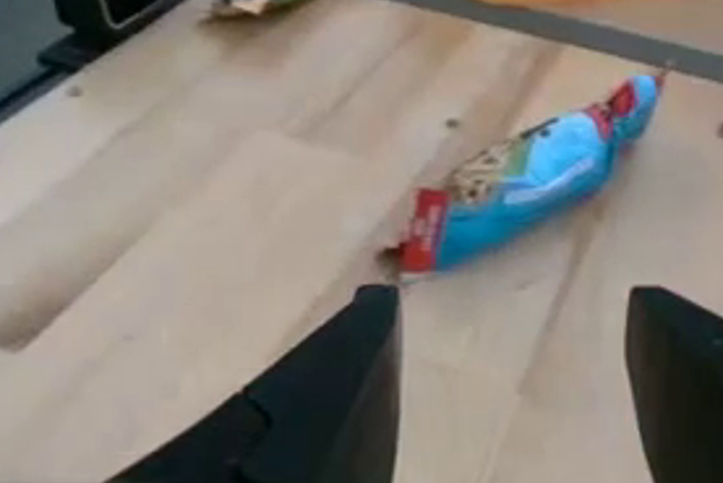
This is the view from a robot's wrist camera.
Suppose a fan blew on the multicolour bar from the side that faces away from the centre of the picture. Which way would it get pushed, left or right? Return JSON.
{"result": "left"}
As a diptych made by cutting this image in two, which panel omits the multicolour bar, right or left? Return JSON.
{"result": "left"}
